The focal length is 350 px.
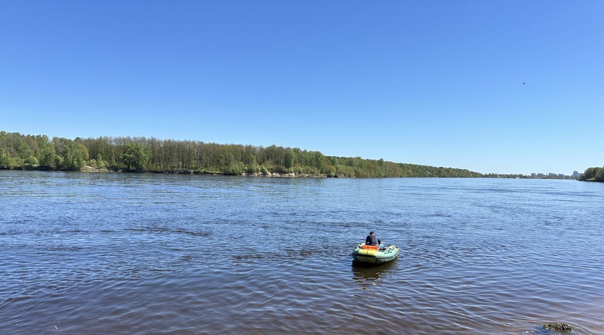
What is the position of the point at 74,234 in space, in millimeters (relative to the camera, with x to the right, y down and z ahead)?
(-14497, 4282, 22234)

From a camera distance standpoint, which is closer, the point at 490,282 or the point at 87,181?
the point at 490,282

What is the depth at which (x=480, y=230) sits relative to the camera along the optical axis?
29031 millimetres

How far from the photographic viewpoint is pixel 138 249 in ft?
61.9

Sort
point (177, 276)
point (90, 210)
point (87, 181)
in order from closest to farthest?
point (177, 276)
point (90, 210)
point (87, 181)

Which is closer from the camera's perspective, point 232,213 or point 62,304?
point 62,304

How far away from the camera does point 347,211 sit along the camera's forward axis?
134ft

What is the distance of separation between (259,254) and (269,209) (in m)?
21.1

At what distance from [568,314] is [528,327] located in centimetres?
231

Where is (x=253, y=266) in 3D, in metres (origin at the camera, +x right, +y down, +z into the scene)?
(-2.24, 4.58, 16.17)

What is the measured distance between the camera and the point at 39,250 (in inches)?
706

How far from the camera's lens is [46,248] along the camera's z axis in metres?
18.5

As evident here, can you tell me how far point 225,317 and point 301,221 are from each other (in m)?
20.9

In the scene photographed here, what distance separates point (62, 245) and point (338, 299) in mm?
16147

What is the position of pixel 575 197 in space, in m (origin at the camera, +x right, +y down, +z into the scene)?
(58.34, 6.49, 74.50)

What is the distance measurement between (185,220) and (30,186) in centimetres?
4601

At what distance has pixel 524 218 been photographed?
3812 centimetres

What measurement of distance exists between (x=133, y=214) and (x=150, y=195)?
21.4 meters

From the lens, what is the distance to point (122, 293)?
12398mm

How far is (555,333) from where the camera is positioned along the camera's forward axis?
384 inches

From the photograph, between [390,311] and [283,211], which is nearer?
[390,311]

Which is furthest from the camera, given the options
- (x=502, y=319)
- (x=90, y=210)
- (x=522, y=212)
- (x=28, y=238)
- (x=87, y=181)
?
(x=87, y=181)

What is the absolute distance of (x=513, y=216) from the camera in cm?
3966
